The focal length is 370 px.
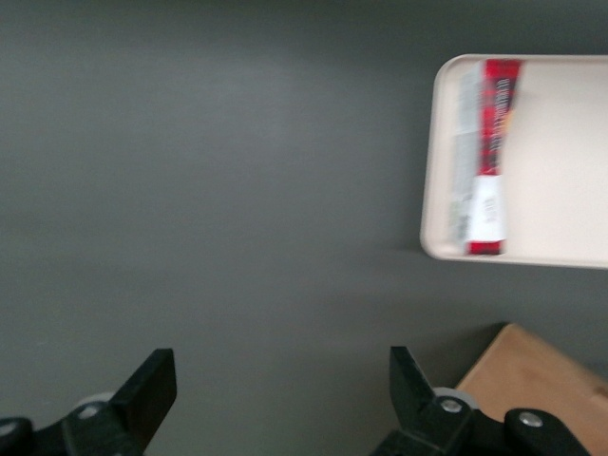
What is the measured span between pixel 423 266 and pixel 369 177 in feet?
0.489

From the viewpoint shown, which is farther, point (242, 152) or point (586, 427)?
point (242, 152)

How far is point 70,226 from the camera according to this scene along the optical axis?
568 mm

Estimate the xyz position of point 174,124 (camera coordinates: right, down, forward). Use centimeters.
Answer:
(-18.8, -15.3, 52.1)

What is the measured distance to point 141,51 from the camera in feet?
1.658

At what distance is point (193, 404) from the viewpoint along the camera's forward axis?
61.0cm

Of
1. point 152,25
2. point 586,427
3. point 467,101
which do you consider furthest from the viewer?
point 152,25

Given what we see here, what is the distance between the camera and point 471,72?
40.9 cm

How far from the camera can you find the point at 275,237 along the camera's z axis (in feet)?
1.765

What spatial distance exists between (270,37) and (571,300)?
1.802 feet

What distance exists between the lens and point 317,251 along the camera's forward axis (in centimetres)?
53.6

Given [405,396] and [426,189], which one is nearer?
[405,396]

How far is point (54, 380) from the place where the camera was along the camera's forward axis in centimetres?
62.9

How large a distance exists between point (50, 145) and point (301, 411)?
1.846ft

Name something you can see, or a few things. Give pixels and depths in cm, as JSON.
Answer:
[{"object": "tray", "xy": [561, 161], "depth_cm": 47.7}]

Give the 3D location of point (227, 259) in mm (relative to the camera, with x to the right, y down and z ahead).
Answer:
(-119, 40, 553)

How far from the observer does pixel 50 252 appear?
22.84 inches

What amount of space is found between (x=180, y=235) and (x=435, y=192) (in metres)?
0.372
